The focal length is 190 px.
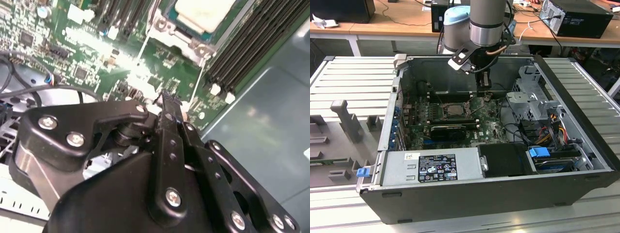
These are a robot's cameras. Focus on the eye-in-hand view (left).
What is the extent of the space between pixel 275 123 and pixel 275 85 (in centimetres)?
4.1

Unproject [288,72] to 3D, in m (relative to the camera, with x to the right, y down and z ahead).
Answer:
(0.121, -0.039, 0.171)

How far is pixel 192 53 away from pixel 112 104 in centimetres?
11.4

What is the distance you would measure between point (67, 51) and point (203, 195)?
185 millimetres

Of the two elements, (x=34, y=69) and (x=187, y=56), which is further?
(x=34, y=69)

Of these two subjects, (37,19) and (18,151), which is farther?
(37,19)

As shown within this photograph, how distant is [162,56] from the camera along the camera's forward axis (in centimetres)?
19.6

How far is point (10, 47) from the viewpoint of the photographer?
192mm

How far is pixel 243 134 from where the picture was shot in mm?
188

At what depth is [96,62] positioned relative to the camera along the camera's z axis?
20.0cm

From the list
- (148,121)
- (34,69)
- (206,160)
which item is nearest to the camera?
(206,160)

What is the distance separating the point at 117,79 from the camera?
0.211m

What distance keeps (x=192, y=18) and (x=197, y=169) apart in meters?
0.136

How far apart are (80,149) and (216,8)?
16.2cm

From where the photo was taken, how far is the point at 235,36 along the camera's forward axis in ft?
0.599

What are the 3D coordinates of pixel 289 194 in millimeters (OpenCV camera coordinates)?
(199, 116, 279)

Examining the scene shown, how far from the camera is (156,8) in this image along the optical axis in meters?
0.170

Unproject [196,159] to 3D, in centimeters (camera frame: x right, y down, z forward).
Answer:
(2.1, 2.2, 9.6)

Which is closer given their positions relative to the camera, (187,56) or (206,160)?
(206,160)

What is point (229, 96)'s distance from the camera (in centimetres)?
20.4

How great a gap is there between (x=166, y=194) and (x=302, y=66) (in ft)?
0.560

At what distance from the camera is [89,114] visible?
0.087 meters

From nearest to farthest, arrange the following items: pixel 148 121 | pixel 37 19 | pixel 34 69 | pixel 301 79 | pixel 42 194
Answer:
pixel 42 194 → pixel 148 121 → pixel 301 79 → pixel 37 19 → pixel 34 69
